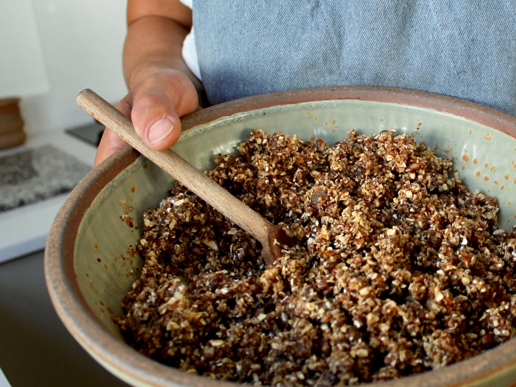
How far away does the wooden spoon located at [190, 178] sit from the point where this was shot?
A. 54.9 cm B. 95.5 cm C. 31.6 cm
A.
